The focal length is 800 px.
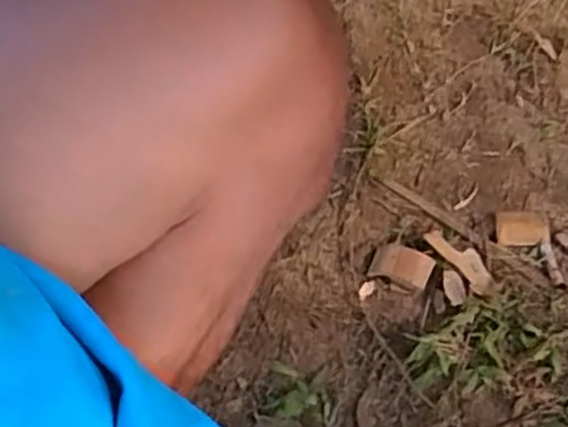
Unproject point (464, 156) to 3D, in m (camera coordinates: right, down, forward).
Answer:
(0.155, -0.049, 0.678)

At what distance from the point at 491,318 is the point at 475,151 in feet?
0.519

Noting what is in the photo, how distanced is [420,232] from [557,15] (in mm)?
254

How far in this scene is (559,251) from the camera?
0.622m

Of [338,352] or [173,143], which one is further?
[338,352]

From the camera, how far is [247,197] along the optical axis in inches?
12.85

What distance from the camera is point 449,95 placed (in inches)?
28.06

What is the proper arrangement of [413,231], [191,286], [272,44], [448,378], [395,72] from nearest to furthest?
[272,44]
[191,286]
[448,378]
[413,231]
[395,72]

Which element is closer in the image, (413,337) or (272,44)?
(272,44)

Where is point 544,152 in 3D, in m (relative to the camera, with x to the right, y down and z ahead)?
(0.223, -0.053, 0.669)

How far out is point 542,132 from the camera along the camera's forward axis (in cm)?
67.7

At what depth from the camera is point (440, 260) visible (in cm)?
63.1

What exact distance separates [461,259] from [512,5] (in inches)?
10.45

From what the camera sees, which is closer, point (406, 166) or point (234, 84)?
point (234, 84)

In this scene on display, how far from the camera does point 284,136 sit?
315 millimetres

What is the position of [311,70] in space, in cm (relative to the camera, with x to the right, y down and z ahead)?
(1.1, -5.4, 30.8)

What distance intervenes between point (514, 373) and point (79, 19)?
15.94 inches

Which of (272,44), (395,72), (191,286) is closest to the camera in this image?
(272,44)

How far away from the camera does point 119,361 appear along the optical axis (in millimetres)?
302

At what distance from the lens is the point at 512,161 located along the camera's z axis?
2.192 ft

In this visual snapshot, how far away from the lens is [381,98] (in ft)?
2.369

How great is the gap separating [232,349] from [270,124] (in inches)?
14.45
